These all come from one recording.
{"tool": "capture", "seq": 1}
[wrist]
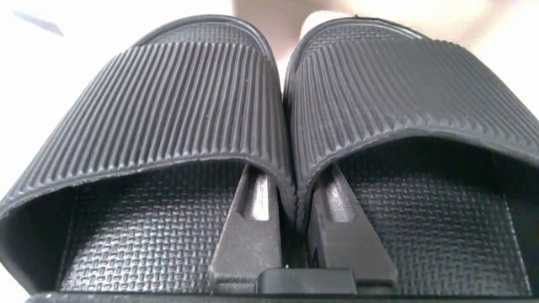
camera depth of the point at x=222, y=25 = 5.9 inches
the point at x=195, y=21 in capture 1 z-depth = 5.8 inches
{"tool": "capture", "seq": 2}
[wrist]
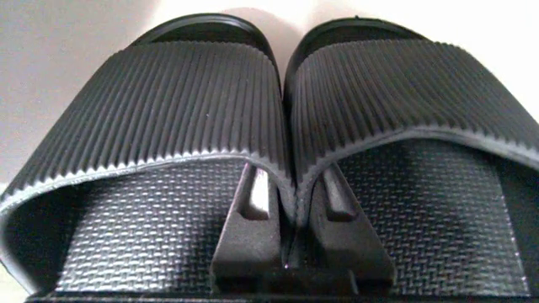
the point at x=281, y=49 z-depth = 9.3 inches
